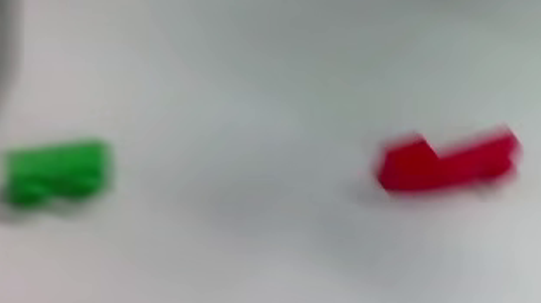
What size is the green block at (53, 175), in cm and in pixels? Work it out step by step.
Real size ~ 3.0 cm
Edge pixels: (5, 181), (109, 169)
Apparent size = sqrt((109 - 5)**2 + (181 - 169)**2) = 105 px
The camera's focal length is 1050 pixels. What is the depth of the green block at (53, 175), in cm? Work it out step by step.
Depth = focal length * real size / apparent size = 1050 * 3.0 / 105 = 30.0 cm
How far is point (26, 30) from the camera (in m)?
0.369
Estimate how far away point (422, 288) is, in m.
0.328
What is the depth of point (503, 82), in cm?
39.1
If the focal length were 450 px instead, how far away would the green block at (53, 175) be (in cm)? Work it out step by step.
Depth = focal length * real size / apparent size = 450 * 3.0 / 105 = 12.9 cm
